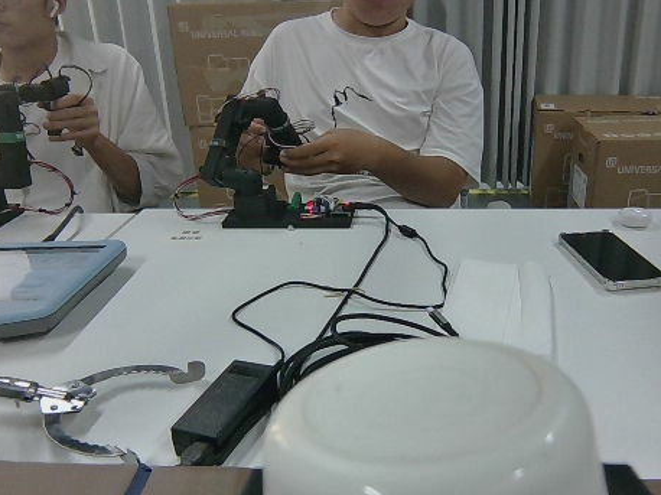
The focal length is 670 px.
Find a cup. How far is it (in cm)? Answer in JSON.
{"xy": [436, 485], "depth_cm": 10.7}
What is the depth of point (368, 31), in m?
1.38
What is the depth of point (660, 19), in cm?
302.9
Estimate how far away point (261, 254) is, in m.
0.93
